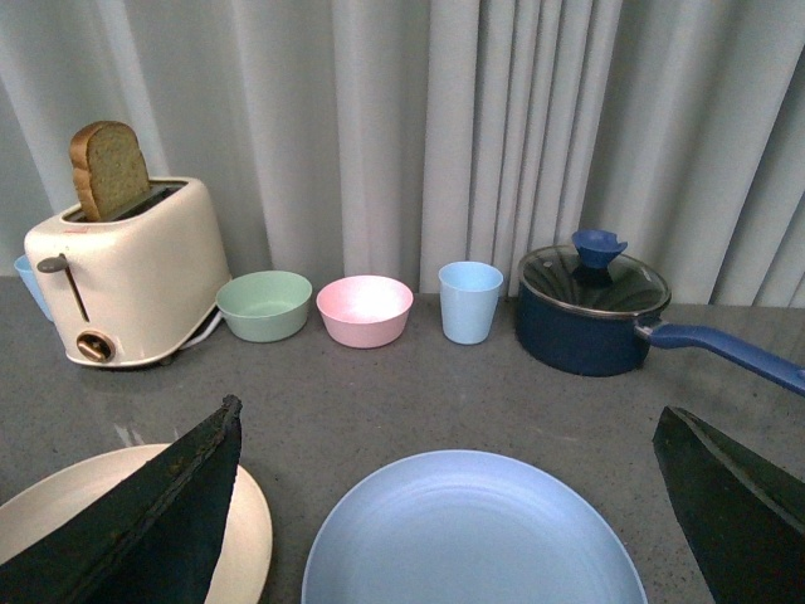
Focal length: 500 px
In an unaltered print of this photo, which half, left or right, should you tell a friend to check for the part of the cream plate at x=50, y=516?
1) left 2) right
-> 1)
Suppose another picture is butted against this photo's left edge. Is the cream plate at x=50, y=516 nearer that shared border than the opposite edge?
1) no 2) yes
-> 2)
